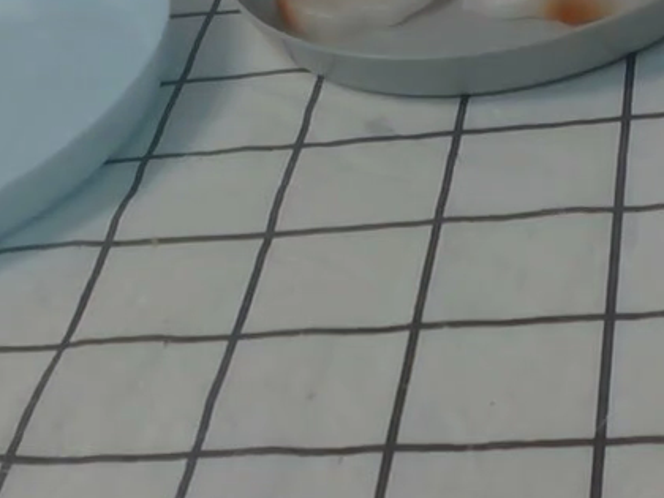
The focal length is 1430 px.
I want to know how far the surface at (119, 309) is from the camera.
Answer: Depth: 38.8 centimetres.
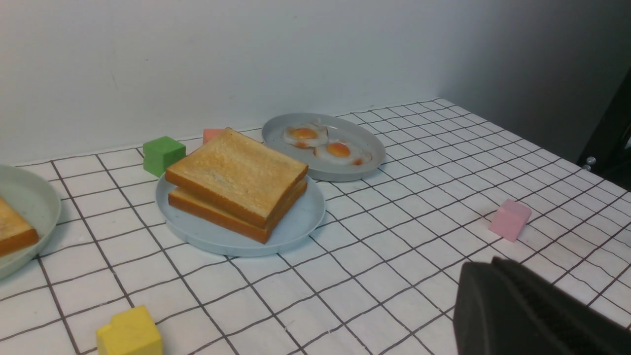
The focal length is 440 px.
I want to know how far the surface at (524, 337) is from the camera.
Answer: Depth: 8.7 centimetres.
